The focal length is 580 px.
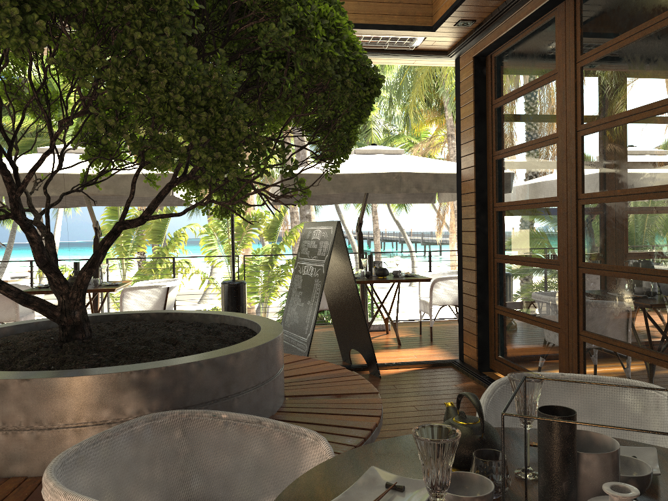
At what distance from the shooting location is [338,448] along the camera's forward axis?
2.11m

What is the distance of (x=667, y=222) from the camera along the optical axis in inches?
120

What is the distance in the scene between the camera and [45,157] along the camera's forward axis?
208cm

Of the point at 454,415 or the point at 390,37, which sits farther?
the point at 390,37

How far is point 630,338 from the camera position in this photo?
3.36 metres

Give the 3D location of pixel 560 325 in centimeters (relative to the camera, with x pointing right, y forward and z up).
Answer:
(159, 405, -60)

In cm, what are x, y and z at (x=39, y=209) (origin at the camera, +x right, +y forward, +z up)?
(-1696, 3330, 171)

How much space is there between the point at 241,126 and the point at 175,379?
36.8 inches

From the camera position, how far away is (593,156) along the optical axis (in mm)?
3671

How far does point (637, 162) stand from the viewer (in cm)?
327

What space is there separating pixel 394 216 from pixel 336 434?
1434 inches

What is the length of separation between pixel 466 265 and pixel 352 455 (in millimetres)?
4154

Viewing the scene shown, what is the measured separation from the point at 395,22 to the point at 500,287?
95.4 inches

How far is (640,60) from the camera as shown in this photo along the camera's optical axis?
3228mm

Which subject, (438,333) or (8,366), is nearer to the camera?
(8,366)

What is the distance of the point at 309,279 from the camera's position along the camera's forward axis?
16.9ft

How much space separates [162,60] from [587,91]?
308 cm

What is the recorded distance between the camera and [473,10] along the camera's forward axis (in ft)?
14.6

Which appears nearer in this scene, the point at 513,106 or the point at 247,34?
the point at 247,34

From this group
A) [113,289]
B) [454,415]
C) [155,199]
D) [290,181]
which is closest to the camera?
[454,415]

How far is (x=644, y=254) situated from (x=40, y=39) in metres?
3.10

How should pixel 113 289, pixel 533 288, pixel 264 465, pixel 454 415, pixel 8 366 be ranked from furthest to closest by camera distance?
pixel 113 289 > pixel 533 288 > pixel 8 366 > pixel 264 465 > pixel 454 415

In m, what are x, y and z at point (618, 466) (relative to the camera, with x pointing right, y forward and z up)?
(0.51, 1.04, -0.41)
